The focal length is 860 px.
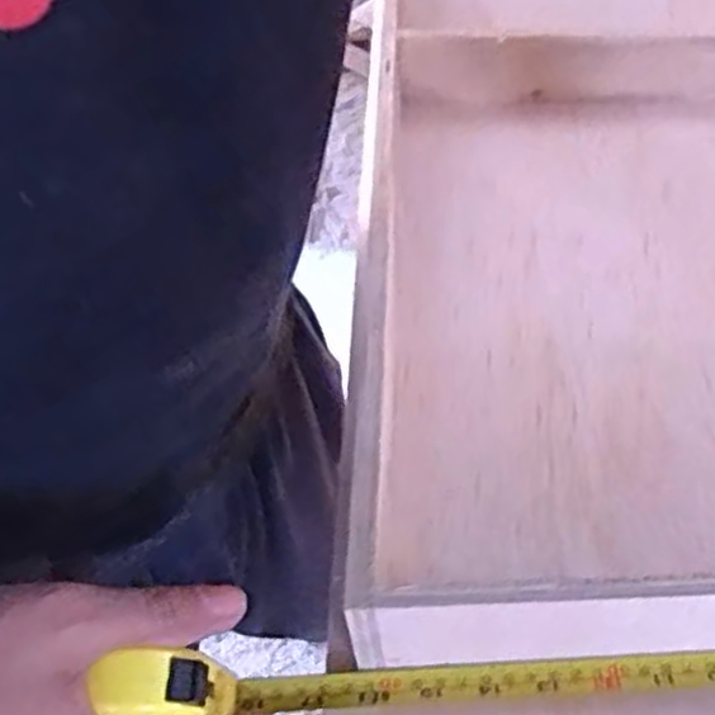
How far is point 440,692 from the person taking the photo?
1.165 ft

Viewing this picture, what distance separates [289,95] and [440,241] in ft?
0.985

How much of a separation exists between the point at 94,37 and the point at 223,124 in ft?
0.186

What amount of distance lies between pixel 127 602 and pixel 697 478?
0.918ft

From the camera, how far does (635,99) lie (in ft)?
2.349

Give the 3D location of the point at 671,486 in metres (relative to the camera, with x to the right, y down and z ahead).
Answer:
(0.162, 0.065, 0.422)

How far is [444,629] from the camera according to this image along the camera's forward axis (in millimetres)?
346

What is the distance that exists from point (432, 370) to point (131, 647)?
0.249 metres

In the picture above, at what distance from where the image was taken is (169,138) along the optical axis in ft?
0.878

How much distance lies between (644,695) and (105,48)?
0.977 feet

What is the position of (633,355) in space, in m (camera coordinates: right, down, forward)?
(0.165, -0.002, 0.505)

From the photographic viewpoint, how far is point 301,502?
68.2 centimetres

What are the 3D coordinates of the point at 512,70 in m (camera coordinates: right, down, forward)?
(0.127, -0.222, 0.724)

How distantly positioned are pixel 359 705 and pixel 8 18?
26.8 cm

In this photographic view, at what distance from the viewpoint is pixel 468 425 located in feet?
1.572

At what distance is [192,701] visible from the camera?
12.87 inches

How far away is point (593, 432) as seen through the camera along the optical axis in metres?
0.462

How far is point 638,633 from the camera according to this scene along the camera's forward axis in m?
0.335
